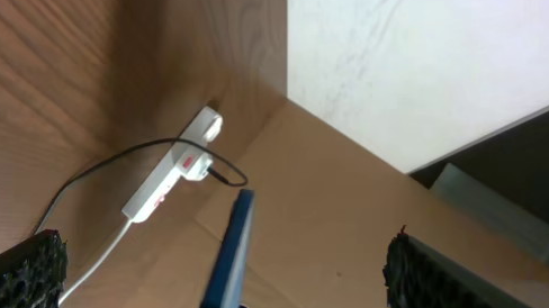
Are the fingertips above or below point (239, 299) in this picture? above
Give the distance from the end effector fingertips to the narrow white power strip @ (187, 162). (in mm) 447 millimetres
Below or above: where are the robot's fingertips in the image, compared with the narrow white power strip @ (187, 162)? below
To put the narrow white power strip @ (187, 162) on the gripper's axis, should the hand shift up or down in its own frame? down
